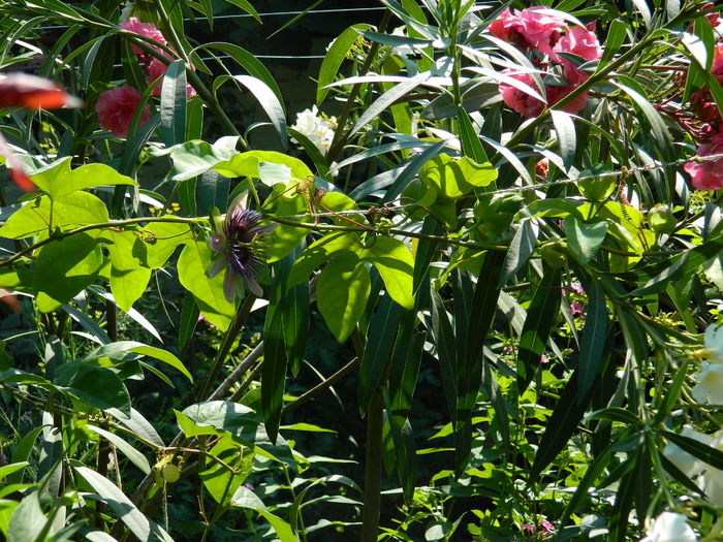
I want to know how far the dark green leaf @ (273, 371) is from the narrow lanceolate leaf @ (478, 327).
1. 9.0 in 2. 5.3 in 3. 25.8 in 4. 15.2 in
1

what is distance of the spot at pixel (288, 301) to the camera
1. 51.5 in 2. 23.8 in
1

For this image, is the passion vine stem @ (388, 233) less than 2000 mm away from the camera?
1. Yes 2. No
1

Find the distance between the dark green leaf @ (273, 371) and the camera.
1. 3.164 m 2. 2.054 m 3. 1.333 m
3

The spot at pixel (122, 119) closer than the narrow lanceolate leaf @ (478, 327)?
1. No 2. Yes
1

